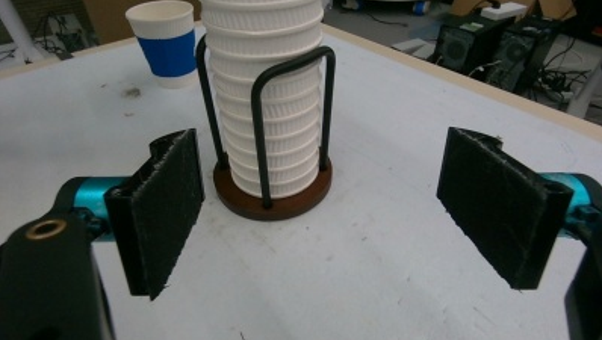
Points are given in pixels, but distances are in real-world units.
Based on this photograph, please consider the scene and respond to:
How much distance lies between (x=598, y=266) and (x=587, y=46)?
2.914m

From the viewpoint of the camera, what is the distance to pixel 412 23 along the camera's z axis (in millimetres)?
2592

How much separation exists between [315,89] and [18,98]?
43.1cm

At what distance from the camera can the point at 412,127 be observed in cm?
36.5

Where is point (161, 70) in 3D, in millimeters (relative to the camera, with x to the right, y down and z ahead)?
(-181, -129, 420)

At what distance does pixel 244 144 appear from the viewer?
23.7 centimetres

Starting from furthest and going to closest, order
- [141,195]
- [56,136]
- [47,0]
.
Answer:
[47,0], [56,136], [141,195]

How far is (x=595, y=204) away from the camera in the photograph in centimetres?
7.3

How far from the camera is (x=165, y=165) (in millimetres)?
82

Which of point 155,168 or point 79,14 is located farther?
point 79,14

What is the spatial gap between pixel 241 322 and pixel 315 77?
166 mm

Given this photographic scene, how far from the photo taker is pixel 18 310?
46 mm

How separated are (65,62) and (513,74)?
1719 millimetres

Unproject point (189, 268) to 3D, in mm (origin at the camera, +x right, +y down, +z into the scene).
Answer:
(-80, 71, 236)

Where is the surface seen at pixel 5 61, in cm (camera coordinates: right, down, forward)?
(-172.4, -63.5, 186.4)

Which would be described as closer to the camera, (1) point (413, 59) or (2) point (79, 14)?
(1) point (413, 59)

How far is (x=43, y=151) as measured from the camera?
339 mm

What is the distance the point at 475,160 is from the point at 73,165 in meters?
0.359

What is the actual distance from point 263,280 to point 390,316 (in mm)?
87

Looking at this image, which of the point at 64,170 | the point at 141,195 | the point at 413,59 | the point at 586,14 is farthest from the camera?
the point at 586,14

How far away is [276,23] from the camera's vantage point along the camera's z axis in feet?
0.588

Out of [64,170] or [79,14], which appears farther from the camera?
[79,14]

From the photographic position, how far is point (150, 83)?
0.447 m
